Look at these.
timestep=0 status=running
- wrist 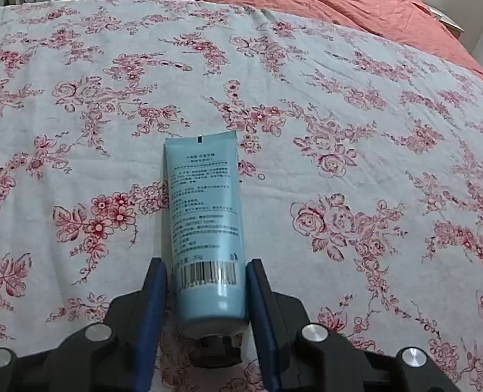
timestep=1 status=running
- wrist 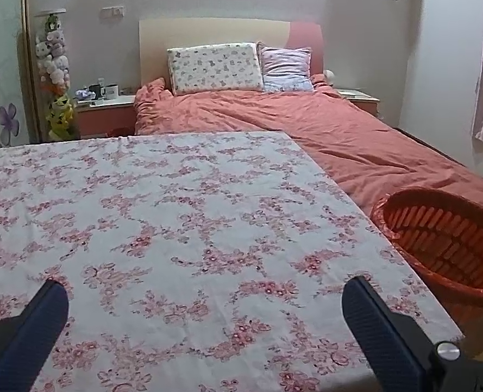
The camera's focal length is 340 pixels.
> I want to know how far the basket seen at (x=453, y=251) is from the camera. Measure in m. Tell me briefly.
Its depth is about 0.543 meters.
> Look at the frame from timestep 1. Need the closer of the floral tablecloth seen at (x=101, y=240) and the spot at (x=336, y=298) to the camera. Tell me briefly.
the spot at (x=336, y=298)
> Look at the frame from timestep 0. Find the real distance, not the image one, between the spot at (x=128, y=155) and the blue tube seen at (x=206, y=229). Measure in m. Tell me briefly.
About 0.069 meters apart.
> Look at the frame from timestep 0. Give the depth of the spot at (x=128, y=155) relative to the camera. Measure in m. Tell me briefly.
Looks like 0.163 meters.
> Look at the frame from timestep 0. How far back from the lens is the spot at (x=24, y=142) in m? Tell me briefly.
I'd estimate 0.156 meters.
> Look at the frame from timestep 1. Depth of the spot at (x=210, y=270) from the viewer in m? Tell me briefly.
0.332 meters.
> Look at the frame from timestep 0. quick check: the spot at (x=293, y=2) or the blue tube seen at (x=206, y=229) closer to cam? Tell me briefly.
The nearer one is the blue tube seen at (x=206, y=229).
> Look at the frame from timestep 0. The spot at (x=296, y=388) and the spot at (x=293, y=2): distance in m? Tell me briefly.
approx 1.364 meters
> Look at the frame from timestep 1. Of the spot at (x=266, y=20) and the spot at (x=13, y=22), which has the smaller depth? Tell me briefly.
It looks like the spot at (x=13, y=22) is nearer.
